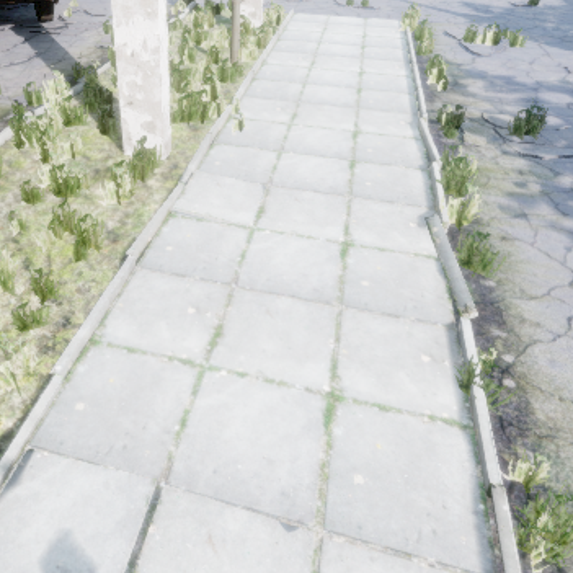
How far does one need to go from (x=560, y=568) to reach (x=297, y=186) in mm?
4360

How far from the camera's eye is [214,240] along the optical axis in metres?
5.57

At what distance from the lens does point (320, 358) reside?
4.52m

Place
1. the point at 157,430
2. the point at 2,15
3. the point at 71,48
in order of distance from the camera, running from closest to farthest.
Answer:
the point at 157,430, the point at 71,48, the point at 2,15

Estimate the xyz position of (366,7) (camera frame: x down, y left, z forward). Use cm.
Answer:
(-833, -239, 1489)

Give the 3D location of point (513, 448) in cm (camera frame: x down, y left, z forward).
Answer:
(105, -151, 413)

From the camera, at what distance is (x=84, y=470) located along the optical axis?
351cm

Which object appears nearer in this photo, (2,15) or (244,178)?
(244,178)

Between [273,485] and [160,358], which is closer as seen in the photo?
[273,485]

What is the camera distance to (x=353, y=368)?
14.7ft

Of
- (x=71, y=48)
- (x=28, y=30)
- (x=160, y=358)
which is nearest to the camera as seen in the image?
(x=160, y=358)

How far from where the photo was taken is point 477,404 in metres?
4.20

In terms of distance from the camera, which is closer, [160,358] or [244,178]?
[160,358]

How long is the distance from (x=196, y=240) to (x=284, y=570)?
3.18 meters

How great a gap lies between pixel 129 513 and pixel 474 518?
211 cm

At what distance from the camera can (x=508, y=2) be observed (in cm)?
1654

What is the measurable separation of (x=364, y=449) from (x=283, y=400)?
2.11ft

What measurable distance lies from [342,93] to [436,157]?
113 inches

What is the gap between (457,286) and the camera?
525cm

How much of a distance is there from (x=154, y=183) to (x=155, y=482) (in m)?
3.90

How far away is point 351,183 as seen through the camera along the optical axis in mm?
6775

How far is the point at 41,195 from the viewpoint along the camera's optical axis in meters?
5.92

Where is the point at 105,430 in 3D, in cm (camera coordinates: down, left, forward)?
(99, 130, 378)
